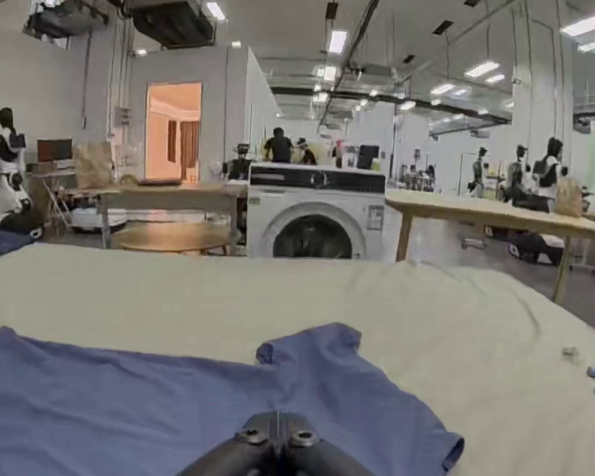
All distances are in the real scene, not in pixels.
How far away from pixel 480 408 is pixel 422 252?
368.3 centimetres

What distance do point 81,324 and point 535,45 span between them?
763.0 cm

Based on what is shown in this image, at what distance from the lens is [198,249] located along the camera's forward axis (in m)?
1.618

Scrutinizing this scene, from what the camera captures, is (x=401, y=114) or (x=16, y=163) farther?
(x=401, y=114)

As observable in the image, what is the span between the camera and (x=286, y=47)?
837.3 centimetres

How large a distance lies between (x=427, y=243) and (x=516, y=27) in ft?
16.860

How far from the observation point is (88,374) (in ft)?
1.206

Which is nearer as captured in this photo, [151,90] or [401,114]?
[151,90]

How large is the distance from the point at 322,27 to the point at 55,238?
827.0 centimetres

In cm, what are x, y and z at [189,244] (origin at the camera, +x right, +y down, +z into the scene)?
(-55.0, 2.9, 167.7)

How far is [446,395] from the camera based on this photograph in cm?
40.4

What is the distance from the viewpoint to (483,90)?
7.703m

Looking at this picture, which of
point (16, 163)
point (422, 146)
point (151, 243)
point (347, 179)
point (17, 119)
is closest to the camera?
point (347, 179)

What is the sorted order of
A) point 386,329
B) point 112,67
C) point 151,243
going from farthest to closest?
point 112,67, point 151,243, point 386,329

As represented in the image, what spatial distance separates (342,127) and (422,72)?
2.794 m

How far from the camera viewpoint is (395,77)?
8145 mm

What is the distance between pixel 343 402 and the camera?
36.7 cm

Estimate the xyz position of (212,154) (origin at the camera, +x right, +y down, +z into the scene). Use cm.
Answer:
(-158.5, -159.4, 621.4)

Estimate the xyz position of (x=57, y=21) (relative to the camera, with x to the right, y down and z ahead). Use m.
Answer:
(-3.878, -3.738, 3.996)

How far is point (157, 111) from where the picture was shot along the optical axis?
6519mm

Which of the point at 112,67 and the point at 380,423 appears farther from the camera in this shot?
the point at 112,67

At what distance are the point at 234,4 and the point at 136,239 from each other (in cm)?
819.6

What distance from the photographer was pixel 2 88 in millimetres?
3422
